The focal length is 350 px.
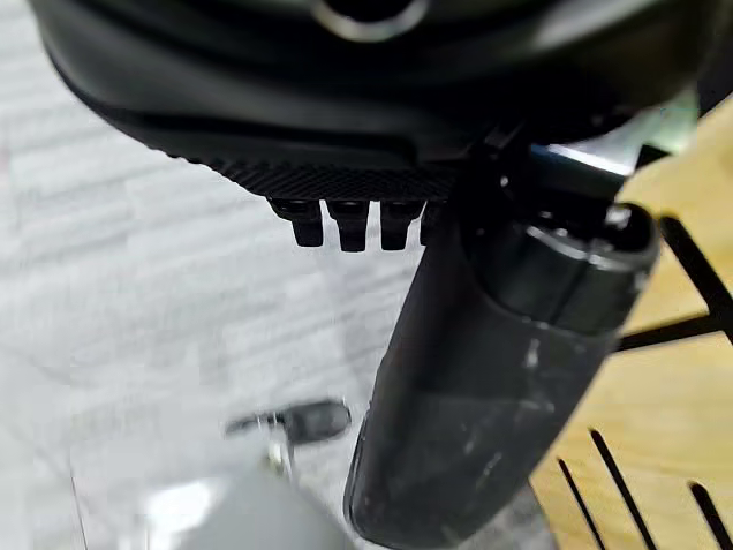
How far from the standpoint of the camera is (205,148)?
0.065m

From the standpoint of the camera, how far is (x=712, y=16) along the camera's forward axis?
4.0 cm

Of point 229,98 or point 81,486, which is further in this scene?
point 81,486

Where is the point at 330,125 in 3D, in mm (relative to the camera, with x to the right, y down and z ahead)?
(-5, -23, 55)

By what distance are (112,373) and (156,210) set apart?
0.309 metres

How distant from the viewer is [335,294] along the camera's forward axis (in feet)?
2.238

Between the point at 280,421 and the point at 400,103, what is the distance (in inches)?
23.58

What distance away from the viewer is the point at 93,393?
23.13 inches

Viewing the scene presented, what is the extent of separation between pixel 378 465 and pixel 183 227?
73.3cm

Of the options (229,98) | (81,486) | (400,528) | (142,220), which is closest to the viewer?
(229,98)

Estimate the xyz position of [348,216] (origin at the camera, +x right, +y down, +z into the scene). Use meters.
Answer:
(-0.006, -0.022, 0.134)

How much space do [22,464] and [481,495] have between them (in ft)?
2.565

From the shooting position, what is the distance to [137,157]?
748 mm

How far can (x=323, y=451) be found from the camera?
1.863ft

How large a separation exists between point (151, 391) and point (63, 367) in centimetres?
15.1

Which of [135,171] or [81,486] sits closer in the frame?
[81,486]

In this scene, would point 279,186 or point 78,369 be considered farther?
point 78,369

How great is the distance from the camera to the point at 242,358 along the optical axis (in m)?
0.622

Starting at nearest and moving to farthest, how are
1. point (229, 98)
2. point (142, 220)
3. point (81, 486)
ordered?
point (229, 98) → point (81, 486) → point (142, 220)

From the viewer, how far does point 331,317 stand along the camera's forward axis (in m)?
0.664

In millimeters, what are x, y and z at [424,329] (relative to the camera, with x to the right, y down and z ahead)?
(10, 9, 58)

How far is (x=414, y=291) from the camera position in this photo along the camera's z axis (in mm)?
65

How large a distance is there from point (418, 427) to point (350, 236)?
116 mm
